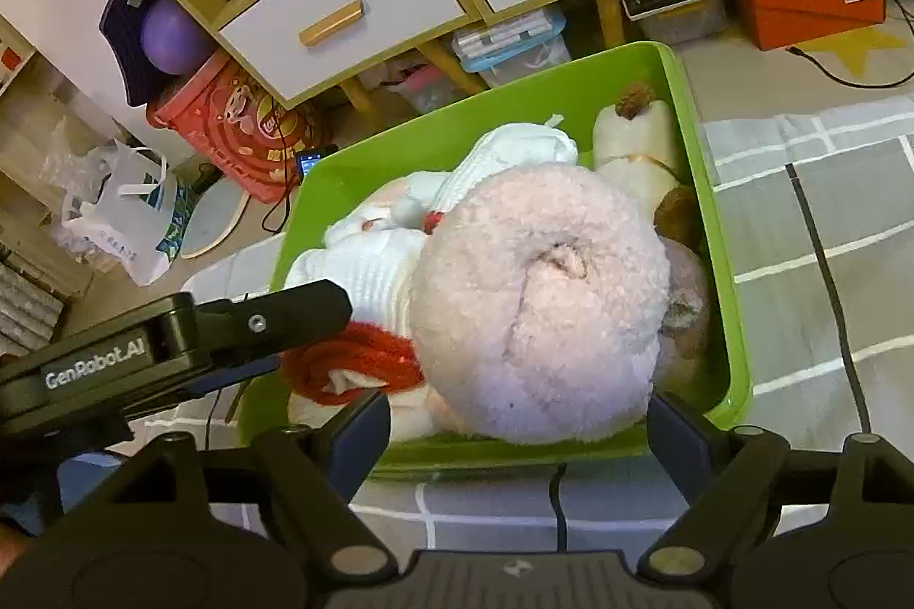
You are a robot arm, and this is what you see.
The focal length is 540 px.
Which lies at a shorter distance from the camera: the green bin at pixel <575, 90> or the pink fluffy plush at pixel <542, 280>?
For the green bin at pixel <575, 90> versus the pink fluffy plush at pixel <542, 280>, closer to the camera is the pink fluffy plush.
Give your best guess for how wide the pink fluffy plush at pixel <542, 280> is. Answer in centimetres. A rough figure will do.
A gripper closing on the pink fluffy plush at pixel <542, 280> needs an opening of about 8 centimetres.
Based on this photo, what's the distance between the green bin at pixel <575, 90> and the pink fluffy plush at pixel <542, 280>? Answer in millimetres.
The straight-line distance between the green bin at pixel <575, 90> and the pink fluffy plush at pixel <542, 280> is 187 millimetres.
